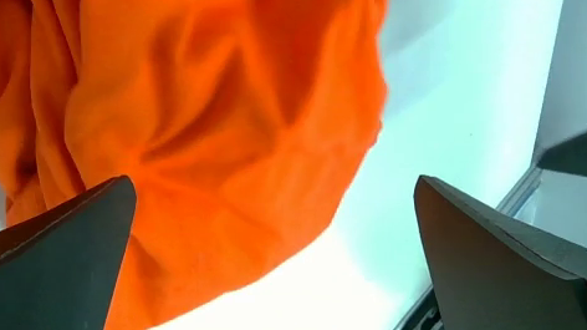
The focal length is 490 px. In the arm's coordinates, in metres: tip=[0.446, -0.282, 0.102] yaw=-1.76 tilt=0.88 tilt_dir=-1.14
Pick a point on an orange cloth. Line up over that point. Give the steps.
Orange cloth: at (143, 1)
Going straight down, the gripper lands at: (178, 137)
Error right in the image ≈ -0.012 m
Error up in the image ≈ 0.052 m
Image right, in the arm's axes = (cos(yaw), sin(yaw)) = (cos(-1.76), sin(-1.76)) = (-0.188, -0.982)
Image up, in the arm's axes = (-sin(yaw), cos(yaw)) = (0.982, -0.188)
Move = error right × image right + error up × image up = -0.012 × (-0.188, -0.982) + 0.052 × (0.982, -0.188) = (0.053, 0.002) m
New position = tip + move = (0.446, -0.282) + (0.053, 0.002) = (0.499, -0.280) m
Distance to move = √(0.053² + 0.002²) = 0.053 m
Lined up before the move (within 0.02 m)? 0.053 ≥ 0.02, so no
